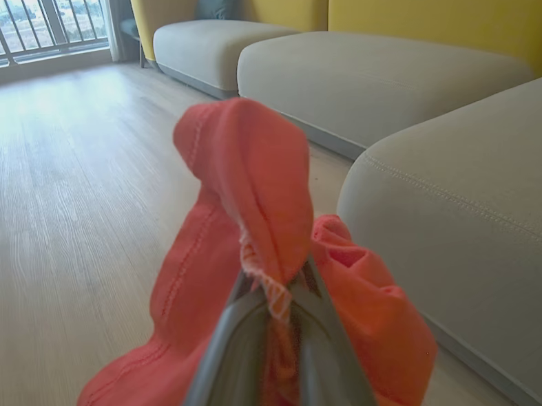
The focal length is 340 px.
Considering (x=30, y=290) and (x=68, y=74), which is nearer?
(x=30, y=290)

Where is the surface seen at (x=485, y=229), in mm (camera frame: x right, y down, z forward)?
(292, 36, 442)

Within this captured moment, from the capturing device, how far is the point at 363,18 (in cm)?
158.2

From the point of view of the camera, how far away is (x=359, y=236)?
0.642 meters

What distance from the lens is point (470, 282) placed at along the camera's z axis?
477 mm

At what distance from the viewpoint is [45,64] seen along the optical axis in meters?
2.836

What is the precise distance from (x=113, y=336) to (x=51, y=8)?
10.501ft

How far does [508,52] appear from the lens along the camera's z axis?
3.688ft

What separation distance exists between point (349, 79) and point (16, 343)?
44.50 inches

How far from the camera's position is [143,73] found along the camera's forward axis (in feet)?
8.663

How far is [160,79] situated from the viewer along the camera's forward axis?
2470 millimetres

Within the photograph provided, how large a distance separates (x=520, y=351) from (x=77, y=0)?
12.267ft

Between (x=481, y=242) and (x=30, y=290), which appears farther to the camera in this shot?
(x=30, y=290)

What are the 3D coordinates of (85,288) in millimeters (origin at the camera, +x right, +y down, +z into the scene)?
(-457, 212, 847)

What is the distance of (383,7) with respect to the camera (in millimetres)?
1489

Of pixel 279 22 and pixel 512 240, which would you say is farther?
pixel 279 22

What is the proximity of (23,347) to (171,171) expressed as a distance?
746 mm

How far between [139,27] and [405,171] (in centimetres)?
263.1

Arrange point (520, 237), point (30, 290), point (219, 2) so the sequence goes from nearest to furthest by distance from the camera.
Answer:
point (520, 237) < point (30, 290) < point (219, 2)

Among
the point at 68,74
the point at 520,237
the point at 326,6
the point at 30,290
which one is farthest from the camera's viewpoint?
the point at 68,74

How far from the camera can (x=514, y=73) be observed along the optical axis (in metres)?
0.992

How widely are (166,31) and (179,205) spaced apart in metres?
1.625

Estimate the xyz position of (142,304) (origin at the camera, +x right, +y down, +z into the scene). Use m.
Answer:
(-0.297, 0.235, 0.791)
